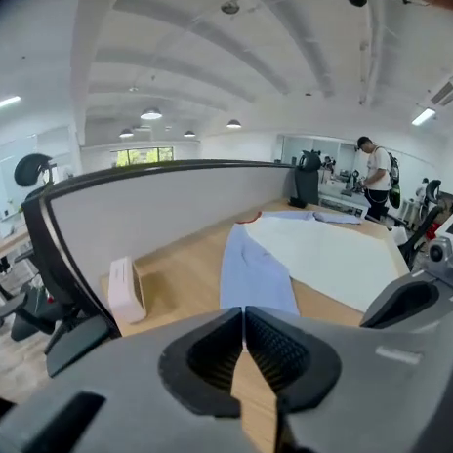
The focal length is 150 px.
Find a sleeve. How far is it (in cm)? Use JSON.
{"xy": [254, 272], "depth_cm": 37.6}
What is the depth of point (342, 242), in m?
0.53
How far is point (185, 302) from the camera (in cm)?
28.7
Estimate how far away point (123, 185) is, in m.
0.30
